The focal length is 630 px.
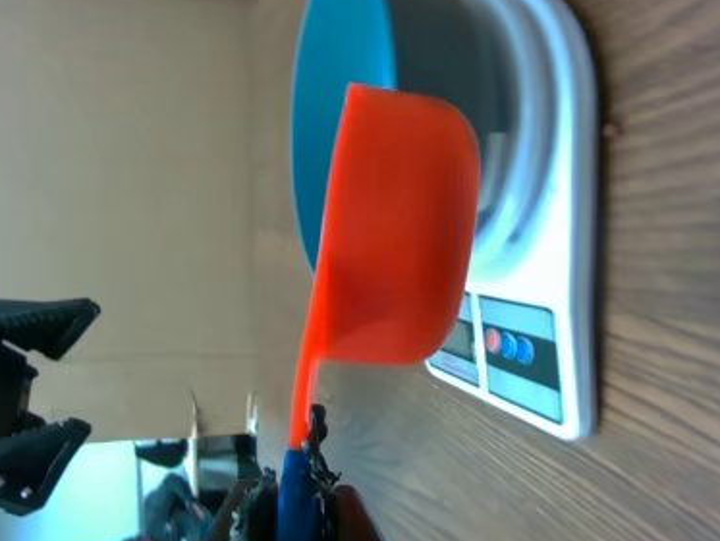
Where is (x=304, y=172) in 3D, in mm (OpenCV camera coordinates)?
(-36, -61, 395)

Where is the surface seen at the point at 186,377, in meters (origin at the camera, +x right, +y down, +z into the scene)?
(-0.308, 0.189, 1.085)

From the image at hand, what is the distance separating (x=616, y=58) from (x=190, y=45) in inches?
33.86

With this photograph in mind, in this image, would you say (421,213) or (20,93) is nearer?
(421,213)

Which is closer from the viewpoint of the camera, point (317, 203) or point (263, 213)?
point (317, 203)

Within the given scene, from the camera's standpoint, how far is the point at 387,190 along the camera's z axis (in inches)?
4.59

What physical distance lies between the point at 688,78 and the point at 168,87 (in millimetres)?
895

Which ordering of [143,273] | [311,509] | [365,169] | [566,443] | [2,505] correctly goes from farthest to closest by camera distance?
[143,273]
[2,505]
[566,443]
[365,169]
[311,509]

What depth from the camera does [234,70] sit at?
40.71 inches

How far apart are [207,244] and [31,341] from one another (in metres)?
0.634

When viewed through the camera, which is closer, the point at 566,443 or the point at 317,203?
the point at 566,443

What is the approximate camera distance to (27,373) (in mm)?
458

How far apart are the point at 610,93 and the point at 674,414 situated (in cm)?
13.7

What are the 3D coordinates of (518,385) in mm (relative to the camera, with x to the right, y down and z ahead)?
(79, 58, 322)

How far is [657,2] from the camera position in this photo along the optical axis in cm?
25.8

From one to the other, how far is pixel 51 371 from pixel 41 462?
2.262ft

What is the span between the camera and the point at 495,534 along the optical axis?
0.375 meters

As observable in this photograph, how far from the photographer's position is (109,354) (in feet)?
3.368

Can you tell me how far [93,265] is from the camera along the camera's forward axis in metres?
0.996

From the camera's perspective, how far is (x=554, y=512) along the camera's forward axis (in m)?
0.321

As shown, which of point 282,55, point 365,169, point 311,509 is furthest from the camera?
point 282,55

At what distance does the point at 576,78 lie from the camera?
273mm

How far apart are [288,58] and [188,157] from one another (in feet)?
0.971
